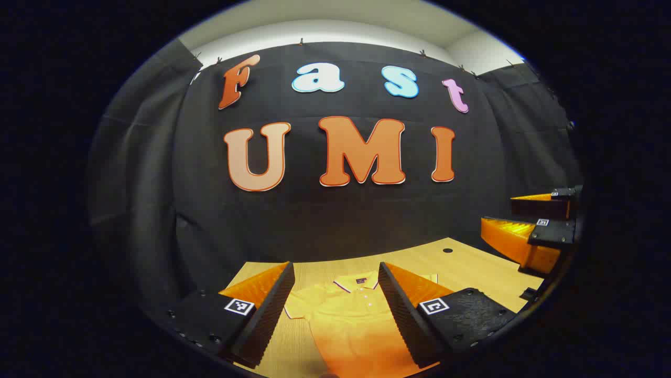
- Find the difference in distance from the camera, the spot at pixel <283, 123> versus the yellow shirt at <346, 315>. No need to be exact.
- 300 millimeters
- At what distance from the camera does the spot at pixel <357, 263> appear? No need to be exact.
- 670 millimeters
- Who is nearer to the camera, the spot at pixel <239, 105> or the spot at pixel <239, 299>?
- the spot at pixel <239, 299>
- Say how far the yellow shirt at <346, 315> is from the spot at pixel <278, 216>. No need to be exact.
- 515 millimeters
